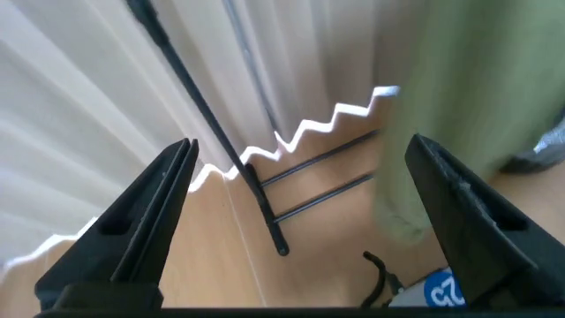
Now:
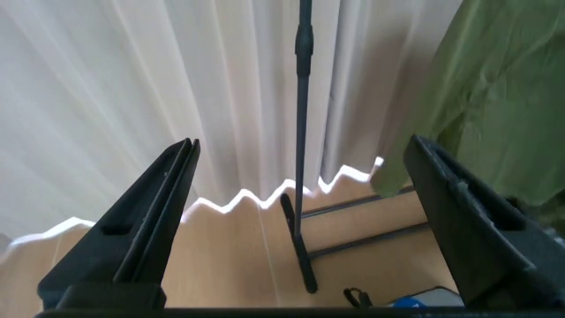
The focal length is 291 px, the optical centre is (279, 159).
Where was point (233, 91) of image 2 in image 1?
[148, 72]
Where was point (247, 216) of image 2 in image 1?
[215, 192]
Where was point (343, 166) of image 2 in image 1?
[303, 122]
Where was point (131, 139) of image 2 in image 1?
[60, 145]
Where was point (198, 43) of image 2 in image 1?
[78, 32]
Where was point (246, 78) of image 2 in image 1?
[152, 56]
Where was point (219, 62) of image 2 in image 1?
[116, 46]
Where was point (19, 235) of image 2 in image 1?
[4, 253]
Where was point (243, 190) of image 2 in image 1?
[206, 167]
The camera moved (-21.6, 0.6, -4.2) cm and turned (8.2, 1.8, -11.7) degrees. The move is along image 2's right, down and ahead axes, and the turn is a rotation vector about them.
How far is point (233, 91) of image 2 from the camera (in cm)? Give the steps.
Match in image 1: (148, 72)
Lens distortion: small
Without the rotation = (148, 72) rotated by (-8.2, -1.8, 11.7) degrees = (158, 90)
Disparity in x = 158 - 233 = -75 px
Pixels from centre = 158 - 279 = -121 px
Depth = (focal length * move right - pixels from centre * move ahead) / disparity = (291 * (-21.6) - (-121) * (-4.2)) / (-75) = (-6285.6 - 508.2) / (-75) = -6793.8 / (-75) = 90.6 cm
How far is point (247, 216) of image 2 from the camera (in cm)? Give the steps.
Match in image 1: (215, 192)
Lens distortion: small
Without the rotation = (215, 192) rotated by (-8.2, -1.8, 11.7) degrees = (194, 220)
Disparity in x = 194 - 247 = -53 px
Pixels from centre = 194 - 279 = -85 px
Depth = (focal length * move right - pixels from centre * move ahead) / disparity = (291 * (-21.6) - (-85) * (-4.2)) / (-53) = (-6285.6 - 357) / (-53) = -6642.6 / (-53) = 125.3 cm
